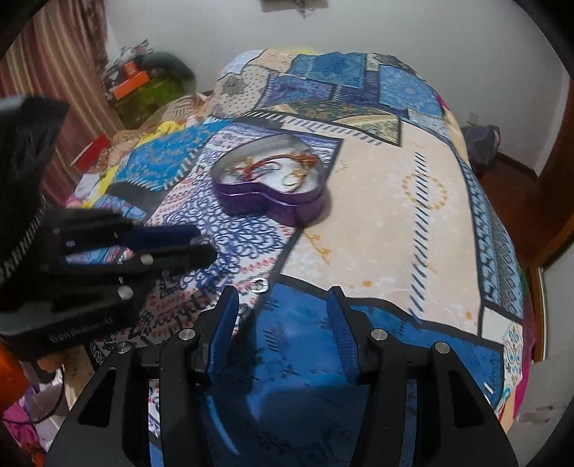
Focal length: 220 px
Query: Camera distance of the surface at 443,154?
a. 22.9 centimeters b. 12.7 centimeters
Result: a
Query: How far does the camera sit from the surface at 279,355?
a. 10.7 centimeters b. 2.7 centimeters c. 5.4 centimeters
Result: a
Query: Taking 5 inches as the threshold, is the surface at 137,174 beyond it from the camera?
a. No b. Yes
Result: b
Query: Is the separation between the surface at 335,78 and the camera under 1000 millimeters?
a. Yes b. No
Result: a
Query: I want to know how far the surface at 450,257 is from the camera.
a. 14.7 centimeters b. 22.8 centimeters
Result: a
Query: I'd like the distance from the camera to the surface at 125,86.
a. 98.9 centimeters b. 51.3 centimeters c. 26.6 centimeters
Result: a
